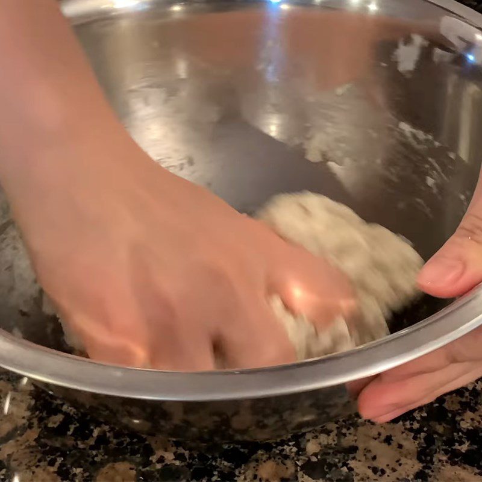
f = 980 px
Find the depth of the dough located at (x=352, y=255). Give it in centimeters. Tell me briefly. The camera sees the dough located at (x=352, y=255) at a depth of 47.0 cm.
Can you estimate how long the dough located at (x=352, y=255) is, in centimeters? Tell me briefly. At full length, the dough located at (x=352, y=255) measures close to 18.0 cm.
